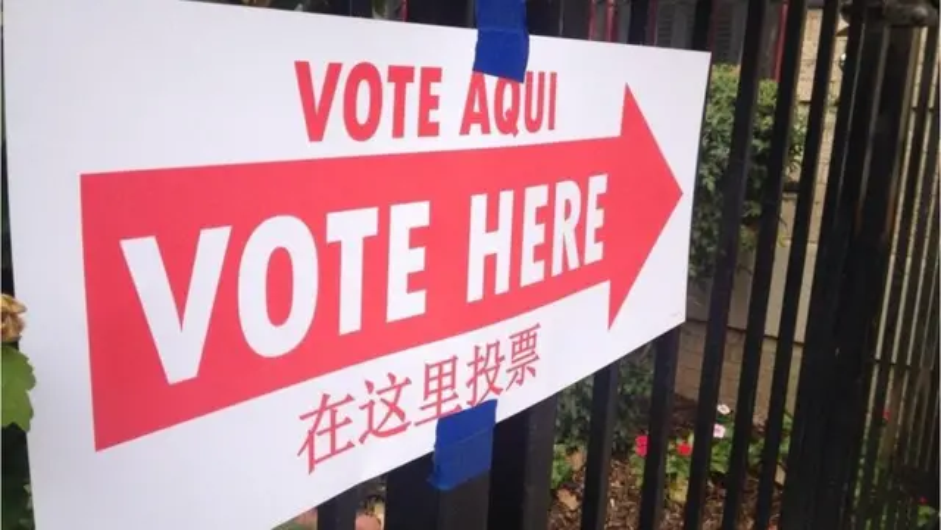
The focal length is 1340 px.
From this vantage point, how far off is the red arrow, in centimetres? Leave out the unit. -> 95.5
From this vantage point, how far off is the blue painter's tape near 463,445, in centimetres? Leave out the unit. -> 107.1
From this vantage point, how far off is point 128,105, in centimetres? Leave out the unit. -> 88.7
